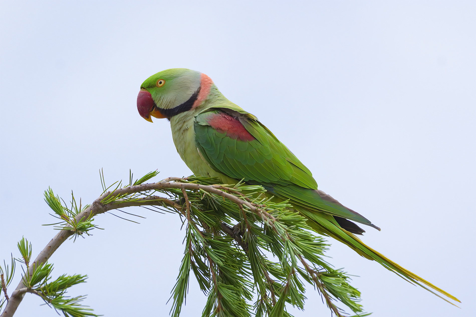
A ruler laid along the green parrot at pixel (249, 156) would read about 51 cm.
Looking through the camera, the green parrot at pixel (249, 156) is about 64 cm away.
